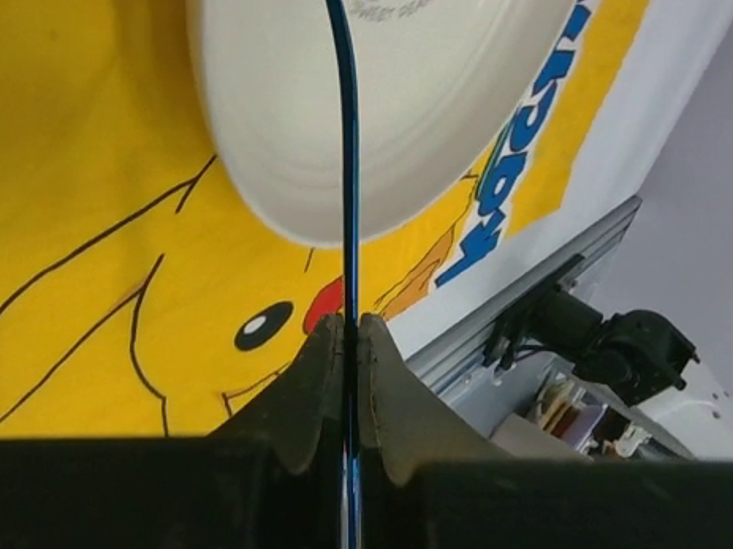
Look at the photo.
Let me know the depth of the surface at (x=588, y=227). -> 71.0 cm
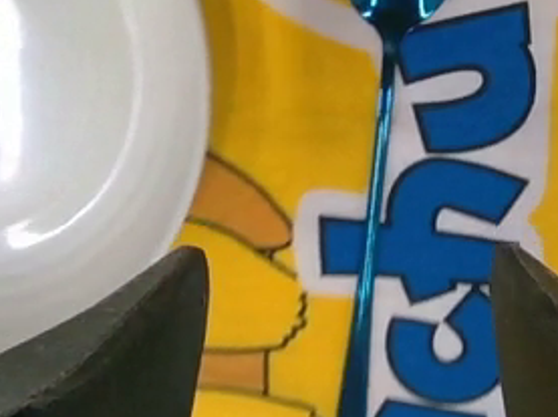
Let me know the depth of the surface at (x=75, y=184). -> 27.4 cm
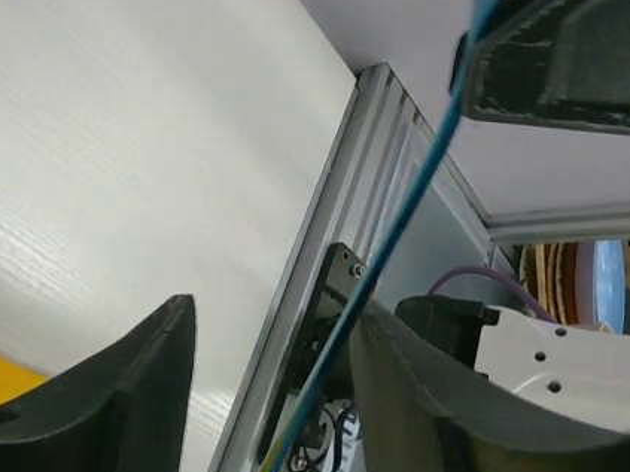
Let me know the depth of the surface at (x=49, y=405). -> 7.6 cm
